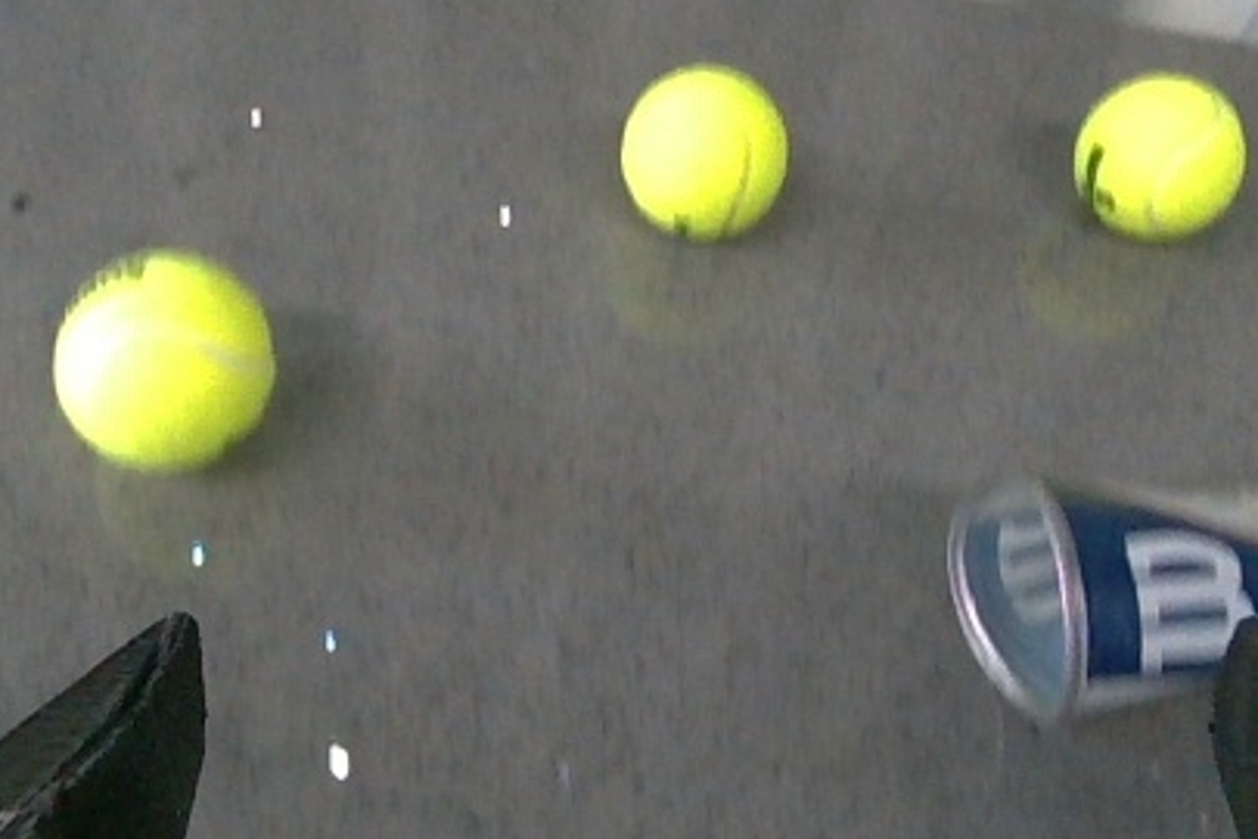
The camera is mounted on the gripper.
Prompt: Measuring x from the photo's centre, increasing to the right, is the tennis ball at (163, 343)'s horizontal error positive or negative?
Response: negative

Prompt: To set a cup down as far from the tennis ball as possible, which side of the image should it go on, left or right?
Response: right

